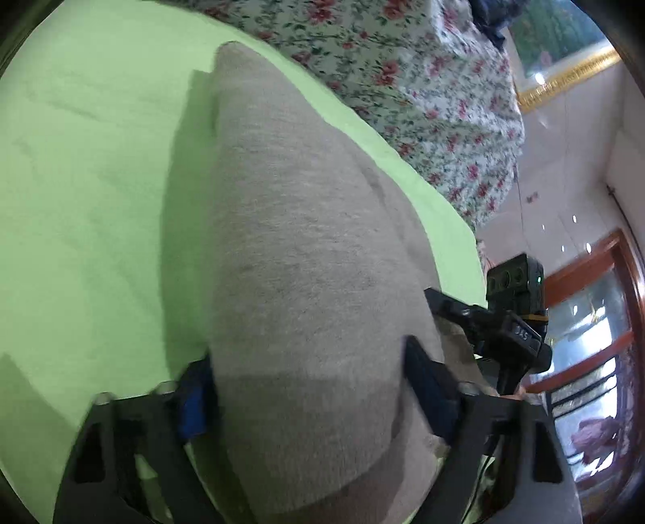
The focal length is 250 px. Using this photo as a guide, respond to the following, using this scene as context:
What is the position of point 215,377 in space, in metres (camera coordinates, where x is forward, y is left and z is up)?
(0.078, 0.037, -0.039)

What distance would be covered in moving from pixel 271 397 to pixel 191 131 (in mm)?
144

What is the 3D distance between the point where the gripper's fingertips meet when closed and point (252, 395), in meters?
0.064

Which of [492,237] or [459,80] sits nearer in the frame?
[459,80]

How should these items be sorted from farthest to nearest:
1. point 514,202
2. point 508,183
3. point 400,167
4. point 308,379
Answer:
point 514,202 → point 508,183 → point 400,167 → point 308,379

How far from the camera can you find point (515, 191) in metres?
1.043

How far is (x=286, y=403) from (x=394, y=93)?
0.410 meters

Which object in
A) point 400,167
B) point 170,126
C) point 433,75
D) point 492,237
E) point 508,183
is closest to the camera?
point 170,126

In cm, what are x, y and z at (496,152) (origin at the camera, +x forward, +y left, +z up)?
(50.0, -49.7, 32.2)

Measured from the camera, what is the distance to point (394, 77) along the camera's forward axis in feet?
0.890

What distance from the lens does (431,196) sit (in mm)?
469

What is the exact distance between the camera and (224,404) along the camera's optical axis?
7.5 cm

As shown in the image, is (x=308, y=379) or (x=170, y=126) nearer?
(x=308, y=379)

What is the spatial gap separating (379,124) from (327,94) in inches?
5.14

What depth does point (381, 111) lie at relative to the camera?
335mm

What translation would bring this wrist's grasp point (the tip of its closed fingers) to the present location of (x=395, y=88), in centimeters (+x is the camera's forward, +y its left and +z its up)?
(16.0, -11.9, 30.9)

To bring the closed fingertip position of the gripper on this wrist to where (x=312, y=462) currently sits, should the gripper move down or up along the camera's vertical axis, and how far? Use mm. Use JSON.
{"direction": "down", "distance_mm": 29}

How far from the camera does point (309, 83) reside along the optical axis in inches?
9.58

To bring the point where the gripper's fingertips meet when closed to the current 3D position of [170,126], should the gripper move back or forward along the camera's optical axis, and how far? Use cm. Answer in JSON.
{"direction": "back", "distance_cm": 2.4}

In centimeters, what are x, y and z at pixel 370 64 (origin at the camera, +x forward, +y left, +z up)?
(25.4, -7.4, 28.6)

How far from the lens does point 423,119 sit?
14.02 inches

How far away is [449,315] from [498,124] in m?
0.583

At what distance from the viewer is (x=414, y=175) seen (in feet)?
1.410

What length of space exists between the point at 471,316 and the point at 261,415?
0.169 m

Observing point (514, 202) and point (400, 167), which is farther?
point (514, 202)

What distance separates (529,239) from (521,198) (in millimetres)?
479

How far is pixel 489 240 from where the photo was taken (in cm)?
146.5
